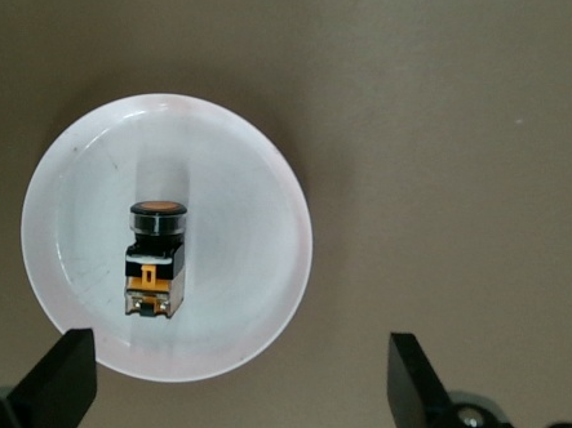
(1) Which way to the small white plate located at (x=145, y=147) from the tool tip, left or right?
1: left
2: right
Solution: 1
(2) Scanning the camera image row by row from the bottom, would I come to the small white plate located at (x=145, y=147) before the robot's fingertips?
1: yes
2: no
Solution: 2
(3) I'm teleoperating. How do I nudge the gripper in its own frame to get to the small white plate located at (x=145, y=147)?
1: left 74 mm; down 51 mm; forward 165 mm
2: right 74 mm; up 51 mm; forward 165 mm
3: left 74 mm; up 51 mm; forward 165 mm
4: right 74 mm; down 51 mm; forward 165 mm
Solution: 3
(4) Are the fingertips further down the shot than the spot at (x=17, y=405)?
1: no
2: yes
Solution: 1
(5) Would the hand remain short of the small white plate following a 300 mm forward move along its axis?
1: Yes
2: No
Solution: 2
